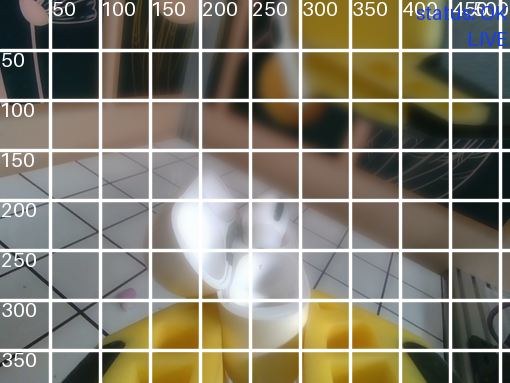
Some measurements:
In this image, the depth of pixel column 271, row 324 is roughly 64mm.
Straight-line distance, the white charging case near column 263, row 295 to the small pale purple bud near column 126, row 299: 341mm.
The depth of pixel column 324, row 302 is 79mm.
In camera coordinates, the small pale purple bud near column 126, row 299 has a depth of 363mm.
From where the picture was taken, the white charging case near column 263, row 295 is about 73mm away.
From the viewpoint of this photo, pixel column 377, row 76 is 91mm away.
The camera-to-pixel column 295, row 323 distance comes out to 66mm.
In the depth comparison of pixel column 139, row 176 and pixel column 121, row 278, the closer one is pixel column 121, row 278.
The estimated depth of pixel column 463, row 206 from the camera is 634mm.
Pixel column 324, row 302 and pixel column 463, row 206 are 689mm apart.
